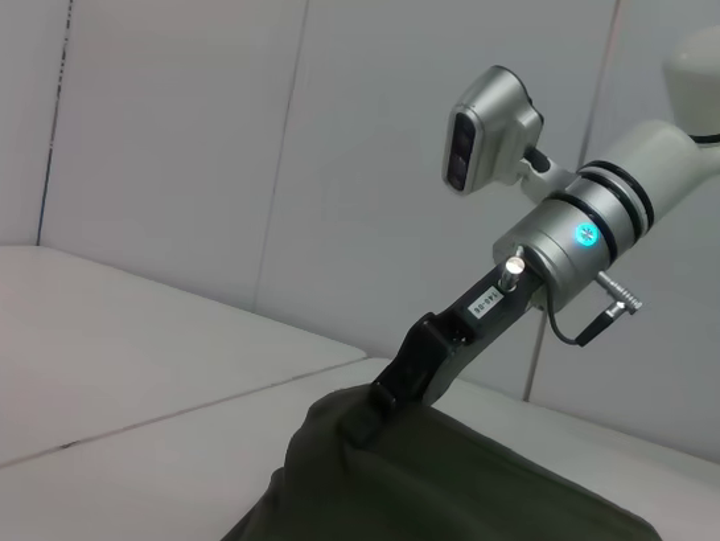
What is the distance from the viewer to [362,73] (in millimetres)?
926

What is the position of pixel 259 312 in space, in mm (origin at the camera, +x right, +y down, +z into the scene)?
(-127, 53, 1016)

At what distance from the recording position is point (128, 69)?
107.7 cm

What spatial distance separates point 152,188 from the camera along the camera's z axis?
3.535 ft

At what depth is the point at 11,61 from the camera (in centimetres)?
105.4

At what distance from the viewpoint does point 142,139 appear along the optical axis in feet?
3.537

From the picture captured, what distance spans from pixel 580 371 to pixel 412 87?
358 mm

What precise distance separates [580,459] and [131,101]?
733 millimetres

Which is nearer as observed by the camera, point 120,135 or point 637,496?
point 637,496

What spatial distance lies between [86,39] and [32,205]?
9.54 inches

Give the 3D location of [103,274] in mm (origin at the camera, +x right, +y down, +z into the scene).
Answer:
(-337, 5, 1068)

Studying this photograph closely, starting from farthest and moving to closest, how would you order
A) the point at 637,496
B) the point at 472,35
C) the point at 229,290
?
the point at 229,290
the point at 472,35
the point at 637,496

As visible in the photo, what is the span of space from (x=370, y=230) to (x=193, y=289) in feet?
0.891

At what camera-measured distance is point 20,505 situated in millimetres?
459

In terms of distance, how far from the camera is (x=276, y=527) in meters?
0.474

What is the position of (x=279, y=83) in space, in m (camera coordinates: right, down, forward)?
(-0.098, -0.227, 0.977)

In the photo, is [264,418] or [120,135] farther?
[120,135]

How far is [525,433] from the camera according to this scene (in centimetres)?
75.9

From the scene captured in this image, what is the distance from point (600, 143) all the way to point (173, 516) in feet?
1.817

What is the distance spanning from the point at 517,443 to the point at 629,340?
0.586 feet

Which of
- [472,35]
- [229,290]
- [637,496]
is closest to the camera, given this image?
[637,496]

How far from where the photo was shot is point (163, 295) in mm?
1017
